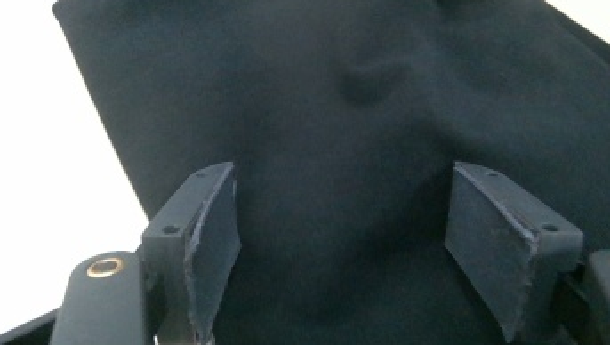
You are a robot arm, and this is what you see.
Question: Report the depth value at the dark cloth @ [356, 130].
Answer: 11.6 cm

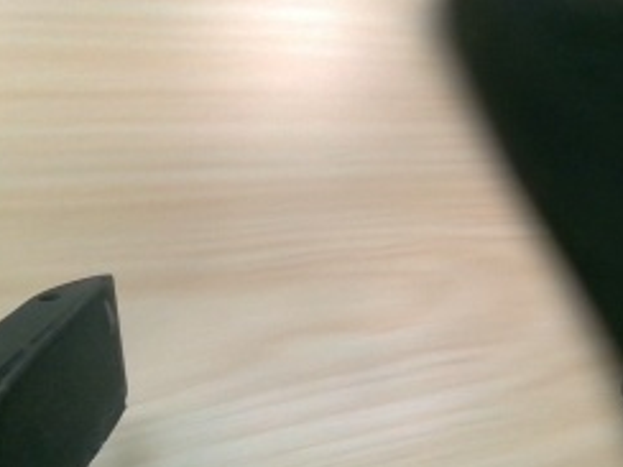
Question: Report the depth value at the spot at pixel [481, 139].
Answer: 20.1 cm

